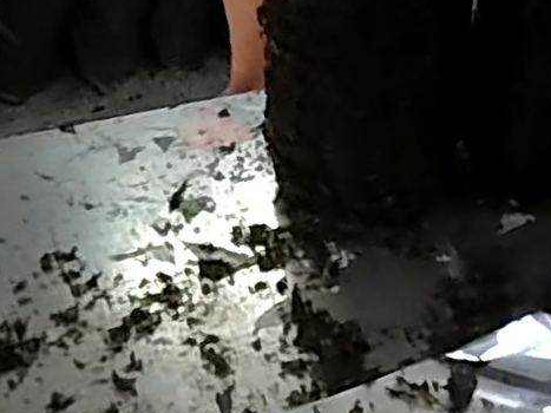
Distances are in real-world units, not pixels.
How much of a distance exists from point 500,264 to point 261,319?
0.228 meters

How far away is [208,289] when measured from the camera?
0.739 m

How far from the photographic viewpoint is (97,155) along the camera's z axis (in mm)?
934

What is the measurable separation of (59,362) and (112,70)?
195.8cm

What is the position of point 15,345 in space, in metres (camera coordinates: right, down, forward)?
(-0.223, 0.120, 0.707)

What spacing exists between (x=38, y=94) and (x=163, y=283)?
1843 mm

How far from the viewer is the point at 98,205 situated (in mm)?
855

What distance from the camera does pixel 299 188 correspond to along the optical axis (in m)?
0.813

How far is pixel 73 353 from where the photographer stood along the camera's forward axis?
0.693 meters

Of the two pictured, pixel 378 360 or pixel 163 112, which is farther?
pixel 163 112

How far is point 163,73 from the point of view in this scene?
7.943ft

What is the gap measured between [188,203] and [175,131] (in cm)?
15.0

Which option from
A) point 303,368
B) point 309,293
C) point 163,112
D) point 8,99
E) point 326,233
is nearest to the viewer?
point 303,368

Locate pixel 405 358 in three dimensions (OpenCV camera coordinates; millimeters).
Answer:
(110, 129, 660)

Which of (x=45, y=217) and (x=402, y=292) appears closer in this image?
(x=402, y=292)

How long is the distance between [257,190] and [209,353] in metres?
0.233

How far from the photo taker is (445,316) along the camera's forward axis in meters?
0.688

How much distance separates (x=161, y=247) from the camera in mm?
790

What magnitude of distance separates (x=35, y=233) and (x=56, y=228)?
0.020 m

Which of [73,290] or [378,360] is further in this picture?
[73,290]

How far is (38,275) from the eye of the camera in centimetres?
77.6

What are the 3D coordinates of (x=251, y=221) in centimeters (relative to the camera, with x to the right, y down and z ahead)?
(-2.4, 1.5, 82.5)

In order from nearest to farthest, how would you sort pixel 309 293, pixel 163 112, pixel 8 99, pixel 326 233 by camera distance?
pixel 309 293 → pixel 326 233 → pixel 163 112 → pixel 8 99
